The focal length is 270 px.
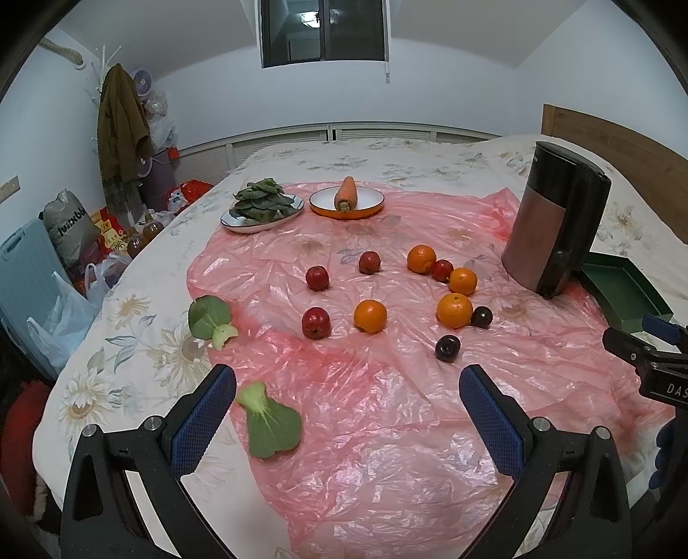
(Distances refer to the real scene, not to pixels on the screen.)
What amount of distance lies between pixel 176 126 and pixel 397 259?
2234mm

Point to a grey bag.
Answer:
[71,224]

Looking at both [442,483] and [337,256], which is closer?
[442,483]

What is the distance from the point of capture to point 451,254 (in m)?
0.420

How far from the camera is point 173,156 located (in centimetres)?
161.2

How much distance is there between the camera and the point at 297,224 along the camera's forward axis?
505mm

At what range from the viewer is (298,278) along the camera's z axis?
14.65 inches

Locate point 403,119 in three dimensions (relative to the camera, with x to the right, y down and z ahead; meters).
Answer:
(0.452, -1.316, 1.694)

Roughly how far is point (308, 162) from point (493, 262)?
805 mm

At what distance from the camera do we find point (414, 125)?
1.730 meters

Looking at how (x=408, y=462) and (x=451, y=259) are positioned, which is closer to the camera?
(x=408, y=462)

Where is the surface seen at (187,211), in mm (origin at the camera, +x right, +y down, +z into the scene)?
(-488, -244, 687)

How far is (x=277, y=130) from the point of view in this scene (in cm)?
170.8

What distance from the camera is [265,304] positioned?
326mm

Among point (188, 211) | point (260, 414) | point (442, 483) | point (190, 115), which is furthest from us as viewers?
point (190, 115)

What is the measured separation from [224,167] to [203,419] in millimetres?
2245

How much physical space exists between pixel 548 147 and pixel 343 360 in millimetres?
416

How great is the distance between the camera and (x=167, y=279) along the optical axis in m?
0.399
